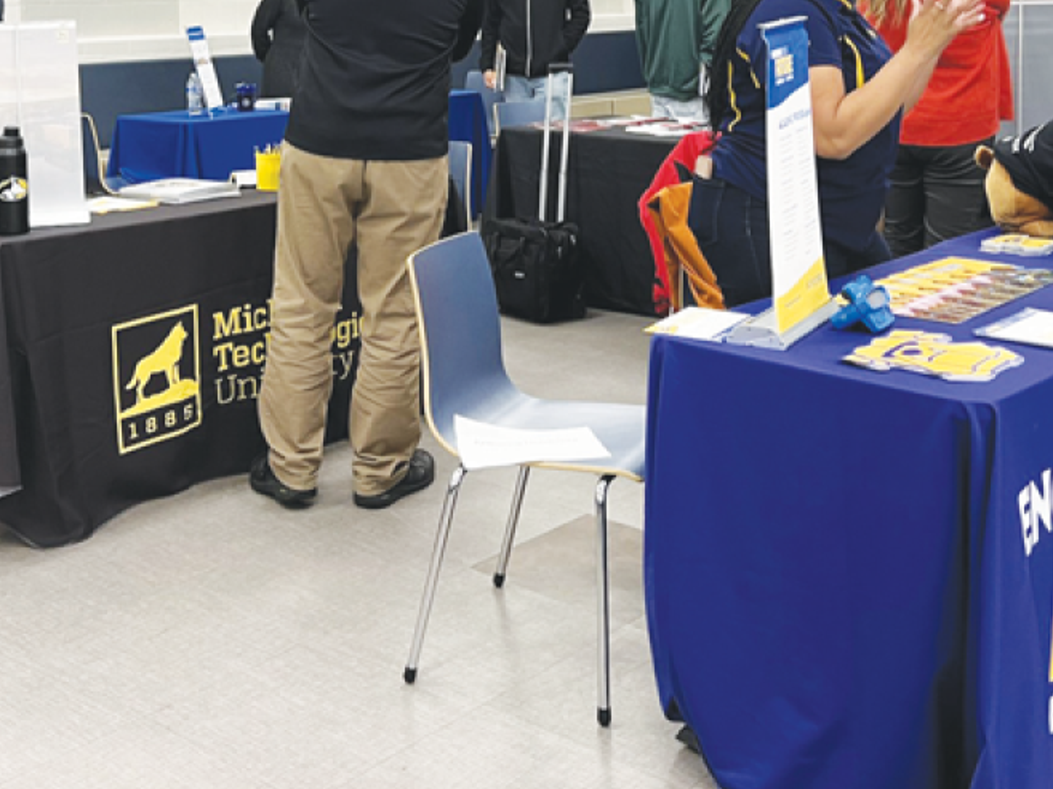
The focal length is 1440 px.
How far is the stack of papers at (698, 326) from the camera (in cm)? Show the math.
Edge pixels: (645, 332), (750, 318)
Real size ~ 14.9 cm
Size in the image = sqrt((750 - 645)**2 + (332 - 318)**2) = 106 px
Depth = focal length * real size / size in the image = 1440 * 14.9 / 106 = 202.4 cm
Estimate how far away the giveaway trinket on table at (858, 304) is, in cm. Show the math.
Edge pixels: (830, 318), (894, 317)
Real size ~ 8.9 cm
Size in the image = sqrt((894 - 830)**2 + (318 - 317)**2) = 64 px
Depth = focal length * real size / size in the image = 1440 * 8.9 / 64 = 200.2 cm
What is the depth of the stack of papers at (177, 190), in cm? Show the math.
Edge pixels: (117, 194), (236, 186)
Real size ~ 30.4 cm
Size in the image = sqrt((236 - 117)**2 + (194 - 186)**2) = 119 px
Depth = focal length * real size / size in the image = 1440 * 30.4 / 119 = 367.9 cm
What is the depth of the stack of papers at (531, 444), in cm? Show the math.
Edge pixels: (454, 442), (610, 455)
Real size ~ 26.4 cm
Size in the image = sqrt((610 - 454)**2 + (455 - 442)**2) = 157 px
Depth = focal length * real size / size in the image = 1440 * 26.4 / 157 = 242.1 cm
